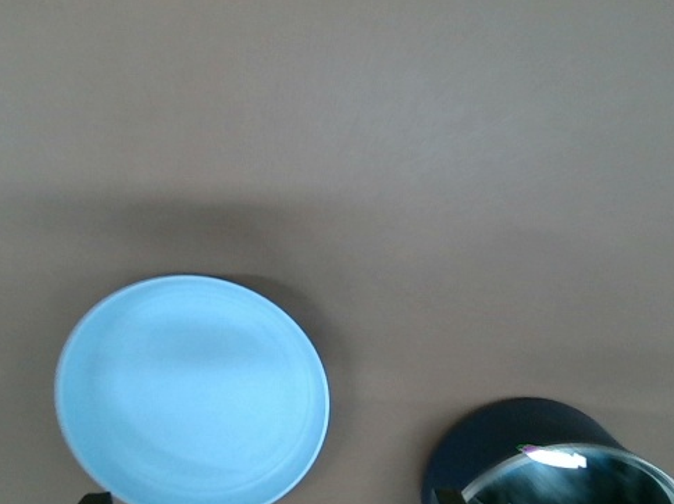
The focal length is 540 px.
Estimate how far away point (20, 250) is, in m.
0.397
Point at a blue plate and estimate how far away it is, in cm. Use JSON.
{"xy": [192, 403], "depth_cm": 41.8}
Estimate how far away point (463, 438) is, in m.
0.390
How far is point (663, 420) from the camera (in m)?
0.410
